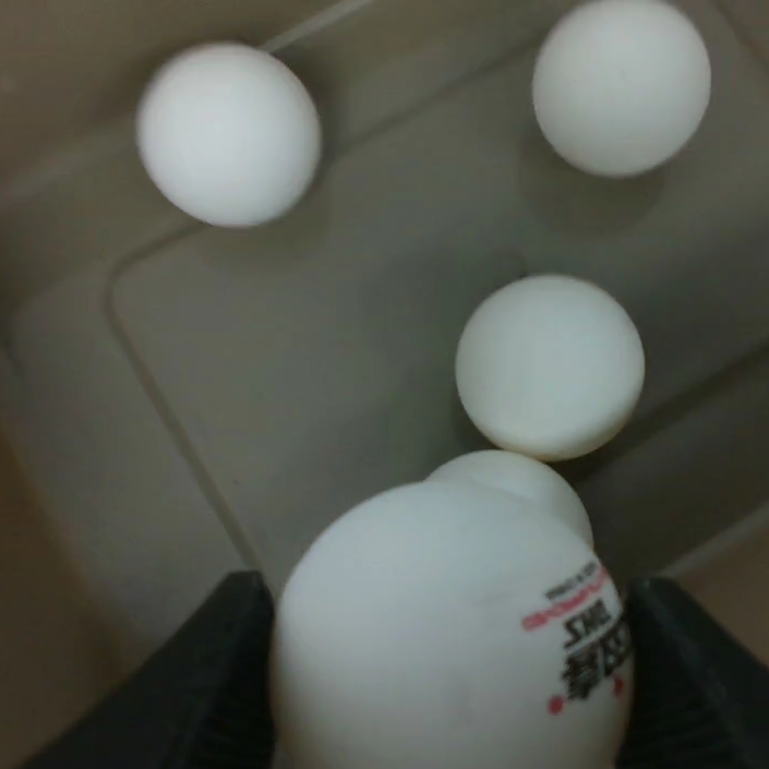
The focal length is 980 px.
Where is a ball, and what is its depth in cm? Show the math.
Pixel: (227, 112)
Opposite edges: (145, 92), (312, 176)
Apparent size = √((312 - 145)² + (176 - 92)²) = 187 px
Physical size ≈ 3.8 cm
Distance from the camera = focal length · physical size / apparent size = 980 · 3.8 / 187 = 19.9 cm
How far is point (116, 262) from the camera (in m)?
0.228
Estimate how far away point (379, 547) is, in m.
0.107
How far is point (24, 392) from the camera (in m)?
0.220
